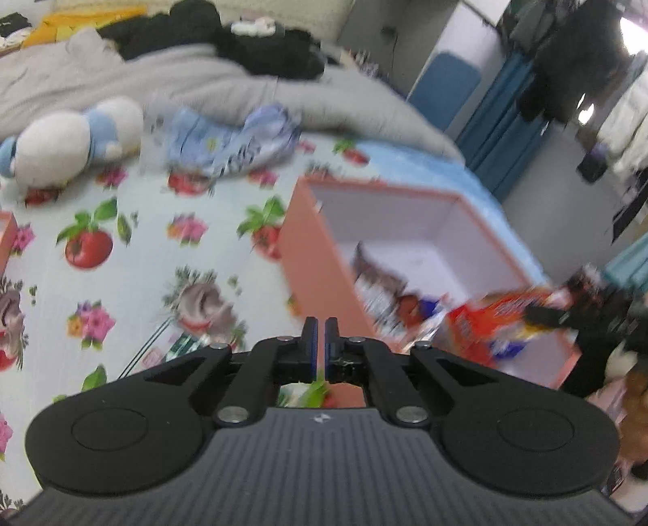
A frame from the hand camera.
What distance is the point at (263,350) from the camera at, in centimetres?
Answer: 9.3 cm
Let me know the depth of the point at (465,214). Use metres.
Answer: 0.477 m
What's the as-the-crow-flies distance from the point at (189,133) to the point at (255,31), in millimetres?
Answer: 986 mm
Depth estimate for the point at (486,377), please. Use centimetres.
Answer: 7.2 cm
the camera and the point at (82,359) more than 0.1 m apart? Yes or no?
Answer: yes
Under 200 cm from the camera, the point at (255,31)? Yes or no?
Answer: yes
